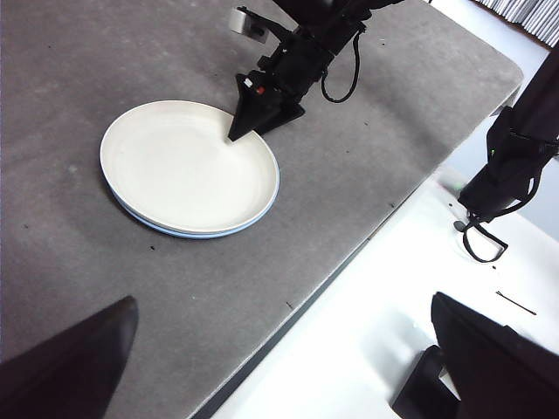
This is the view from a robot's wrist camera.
* **fingertip-to-white plate located at (189,182) distance:** 0.380 m
